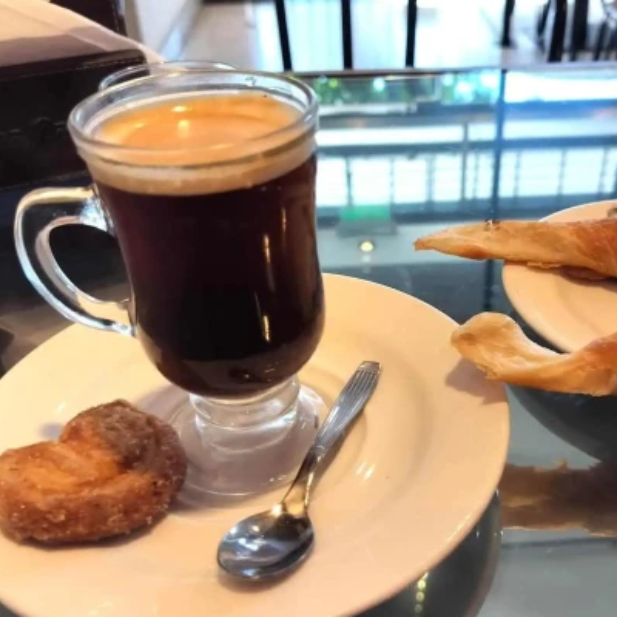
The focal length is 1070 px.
Roughly how much farther back than the heart-shaped cookie at (88,477) is the spot at pixel (31,318)?
A: 7 cm
B: 4 cm
C: 2 cm
D: 13 cm
D
How far off is the white saucer plate at (596,298) from whoever took this picture?
A: 44 cm
B: 25 cm
C: 77 cm
D: 135 cm
A
How far from the camera would you say the glass coffee mug is?
A: 22 cm
B: 14 cm
C: 33 cm
C
Kindly provide the distance between the heart-shaped cookie at (88,477) and the white saucer plate at (596,298).
A: 11 cm
B: 22 cm
B
Tell me the distance from the viewpoint to the spot at pixel (503,173).
A: 12 cm
B: 58 cm
C: 26 cm
B
Give an estimate of the distance between the glass coffee mug at (202,255) and the spot at pixel (503,173).
A: 13 cm
B: 27 cm
C: 19 cm
D: 9 cm
B
Which of the spot at pixel (588,113) or the spot at pixel (249,455) is the shorter distance from the camera?
A: the spot at pixel (588,113)
B: the spot at pixel (249,455)
B
In the actual world, the spot at pixel (31,318) is how far from the spot at pixel (249,455)?
A: 29 cm
B: 122 cm
C: 60 cm
D: 14 cm
D
